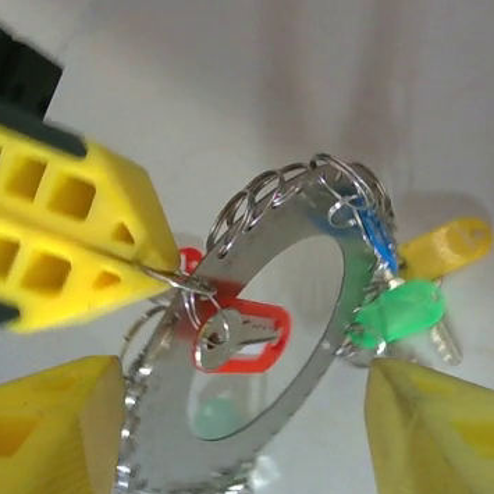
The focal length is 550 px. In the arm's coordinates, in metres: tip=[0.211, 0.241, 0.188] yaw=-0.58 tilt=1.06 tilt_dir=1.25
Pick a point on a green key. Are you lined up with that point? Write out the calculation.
Green key: pixel (401, 308)
Spot straight below the gripper: (417, 458)
Gap right in the image ≈ 0.006 m, after correcting for the viewing angle (in raw pixels, the point is left of the landing spot)
Gap up in the image ≈ 0.059 m
Image right, in the arm's axes = (cos(yaw), sin(yaw)) = (cos(-0.58), sin(-0.58)) = (0.836, -0.548)
Image up, in the arm's axes = (-sin(yaw), cos(yaw)) = (0.548, 0.836)
Move = gap right × image right + gap up × image up = 0.006 × (0.836, -0.548) + 0.059 × (0.548, 0.836) = (0.037, 0.046) m
New position = tip + move = (0.211, 0.241) + (0.037, 0.046) = (0.248, 0.287) m
Distance to move = √(0.037² + 0.046²) = 0.059 m
Lined up (within 0.02 m)? 0.059 ≥ 0.02, so no
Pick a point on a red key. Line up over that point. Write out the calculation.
Red key: pixel (244, 334)
Spot straight below the gripper: (417, 458)
Gap right in the image ≈ -0.029 m
Gap up in the image ≈ 0.028 m
Image right, in the arm's axes = (cos(yaw), sin(yaw)) = (cos(-0.58), sin(-0.58)) = (0.836, -0.548)
Image up, in the arm's axes = (-sin(yaw), cos(yaw)) = (0.548, 0.836)
Move = gap right × image right + gap up × image up = -0.029 × (0.836, -0.548) + 0.028 × (0.548, 0.836) = (-0.009, 0.039) m
New position = tip + move = (0.211, 0.241) + (-0.009, 0.039) = (0.202, 0.280) m
Distance to move = √((-0.009)² + 0.039²) = 0.040 m
Lined up already (within 0.02 m)? 0.040 ≥ 0.02, so no
